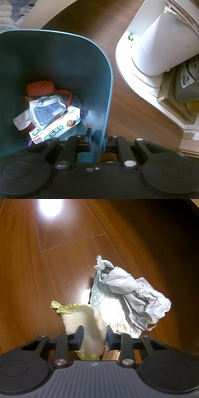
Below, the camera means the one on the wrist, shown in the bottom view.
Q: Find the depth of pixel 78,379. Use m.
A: 0.045
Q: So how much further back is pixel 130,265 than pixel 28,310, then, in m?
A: 0.052
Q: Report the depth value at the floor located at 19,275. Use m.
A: 0.190
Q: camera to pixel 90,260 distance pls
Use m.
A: 0.223
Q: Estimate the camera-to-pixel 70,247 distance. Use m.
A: 0.222
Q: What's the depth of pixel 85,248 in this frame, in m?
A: 0.227
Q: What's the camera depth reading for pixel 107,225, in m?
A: 0.251
